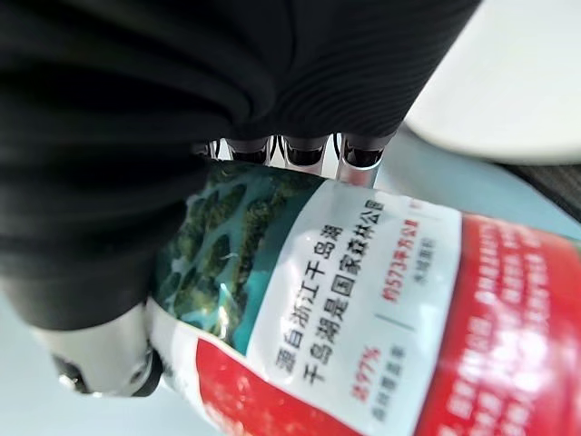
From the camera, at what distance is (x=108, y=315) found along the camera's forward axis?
6.4 centimetres

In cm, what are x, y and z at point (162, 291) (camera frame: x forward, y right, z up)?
(7.5, -3.2, -1.6)

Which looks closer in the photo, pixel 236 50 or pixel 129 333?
pixel 236 50

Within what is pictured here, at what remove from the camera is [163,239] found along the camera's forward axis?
63mm

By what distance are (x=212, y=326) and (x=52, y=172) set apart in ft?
0.148

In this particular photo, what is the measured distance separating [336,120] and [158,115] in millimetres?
48

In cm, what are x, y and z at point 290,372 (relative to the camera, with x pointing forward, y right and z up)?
(6.1, 0.2, -3.1)

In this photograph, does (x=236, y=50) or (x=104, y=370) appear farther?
(x=104, y=370)

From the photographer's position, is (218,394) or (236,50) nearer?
(236,50)

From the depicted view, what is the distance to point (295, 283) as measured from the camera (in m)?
0.066

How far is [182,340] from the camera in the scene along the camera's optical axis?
0.071 m

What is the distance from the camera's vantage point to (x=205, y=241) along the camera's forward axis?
0.249 feet

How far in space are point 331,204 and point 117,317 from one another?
0.059 m

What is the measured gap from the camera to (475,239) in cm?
6.6

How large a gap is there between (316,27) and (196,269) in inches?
2.34

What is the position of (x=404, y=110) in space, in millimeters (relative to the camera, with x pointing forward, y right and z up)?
(78, 35, 34)

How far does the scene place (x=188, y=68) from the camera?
0.043 m

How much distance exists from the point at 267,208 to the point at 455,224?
0.157ft

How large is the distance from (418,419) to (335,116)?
0.234 ft

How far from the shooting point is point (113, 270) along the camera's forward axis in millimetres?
57

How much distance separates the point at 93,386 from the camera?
0.072m
